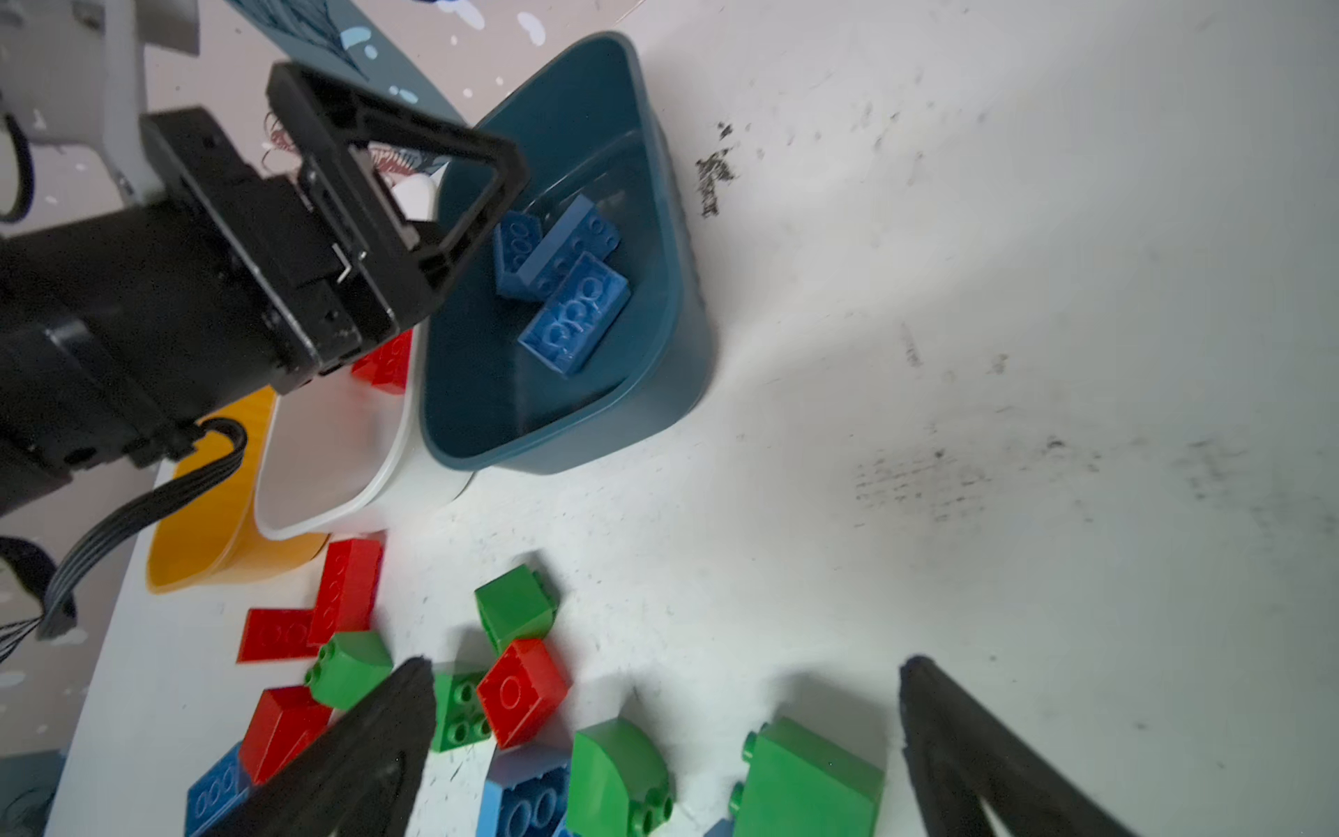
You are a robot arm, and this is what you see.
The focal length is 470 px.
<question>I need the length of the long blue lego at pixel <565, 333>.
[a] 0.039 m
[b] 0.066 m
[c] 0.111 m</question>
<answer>b</answer>
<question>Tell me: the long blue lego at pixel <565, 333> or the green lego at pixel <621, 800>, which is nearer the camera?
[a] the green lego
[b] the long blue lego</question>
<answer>a</answer>
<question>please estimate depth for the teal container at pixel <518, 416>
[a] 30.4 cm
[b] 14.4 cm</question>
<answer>a</answer>
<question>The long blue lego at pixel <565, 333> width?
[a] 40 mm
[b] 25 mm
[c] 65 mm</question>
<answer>a</answer>
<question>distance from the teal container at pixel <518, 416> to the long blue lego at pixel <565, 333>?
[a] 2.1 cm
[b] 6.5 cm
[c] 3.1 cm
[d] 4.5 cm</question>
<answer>b</answer>
